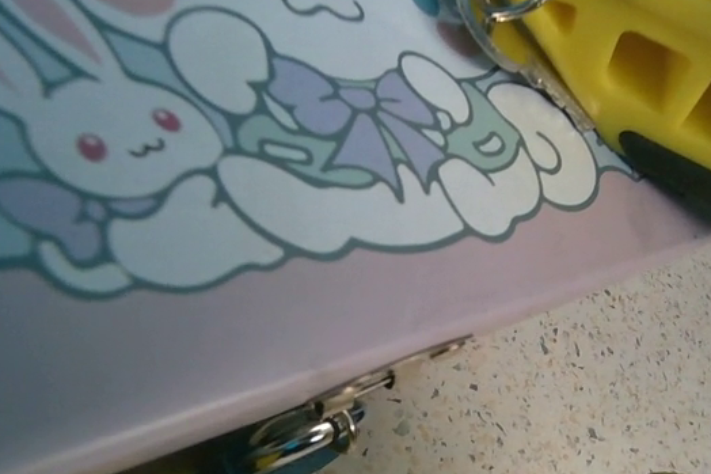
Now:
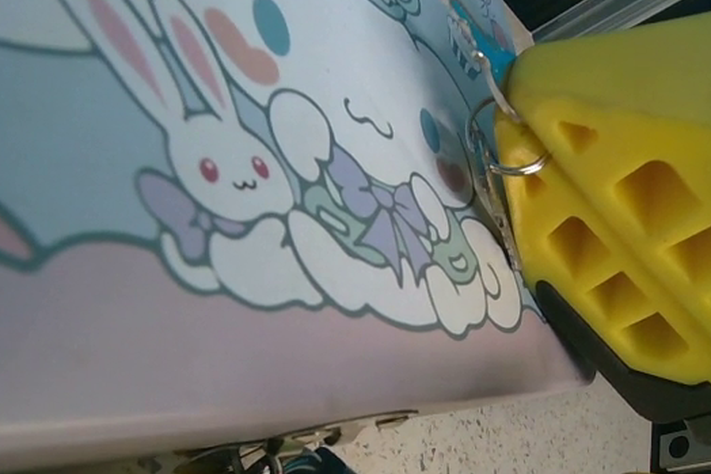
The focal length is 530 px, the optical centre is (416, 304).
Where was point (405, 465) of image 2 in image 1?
[523, 351]
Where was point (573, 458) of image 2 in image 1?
out of view
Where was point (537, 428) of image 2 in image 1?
[687, 285]
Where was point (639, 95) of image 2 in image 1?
out of view
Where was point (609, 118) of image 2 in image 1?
out of view
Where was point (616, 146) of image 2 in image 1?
out of view
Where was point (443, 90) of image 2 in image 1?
out of view
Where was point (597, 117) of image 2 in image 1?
out of view
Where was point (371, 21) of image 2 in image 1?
out of view
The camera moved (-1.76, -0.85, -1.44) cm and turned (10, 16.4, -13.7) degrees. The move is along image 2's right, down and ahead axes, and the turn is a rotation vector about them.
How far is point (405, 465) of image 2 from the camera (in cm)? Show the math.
In image 1: (523, 351)
Lens distortion: small
Without the rotation = (523, 351) rotated by (-10, -16.4, 13.7) degrees = (346, 452)
Parallax in x = 346 - 405 = -59 px
Pixels from centre = 346 - 416 = -70 px
Depth = (focal length · move right - pixels from centre · move ahead) / parallax = (530 · (-1.76) - (-70) · (-1.44)) / (-59) = (-932.8 - 100.8) / (-59) = -1033.6 / (-59) = 17.5 cm
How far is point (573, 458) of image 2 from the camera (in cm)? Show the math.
In image 1: out of view, so can't triangulate
Depth by eye ≈ 30.4 cm
